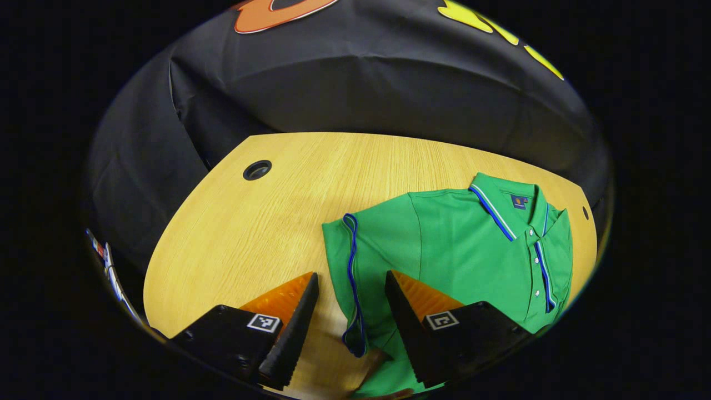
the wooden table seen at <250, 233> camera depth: 18.3 cm.
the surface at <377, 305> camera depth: 12.5 cm.
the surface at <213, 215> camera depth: 20.4 cm.
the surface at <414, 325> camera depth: 7.2 cm.
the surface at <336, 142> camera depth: 29.9 cm.
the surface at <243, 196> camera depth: 22.5 cm.
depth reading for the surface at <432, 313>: 7.4 cm.
